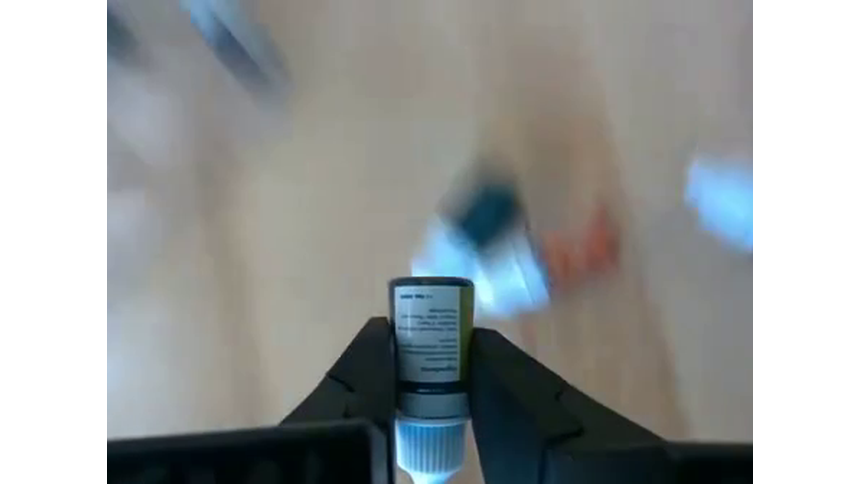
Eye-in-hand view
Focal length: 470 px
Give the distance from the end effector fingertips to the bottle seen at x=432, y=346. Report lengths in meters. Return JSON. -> {"value_m": 0.023}
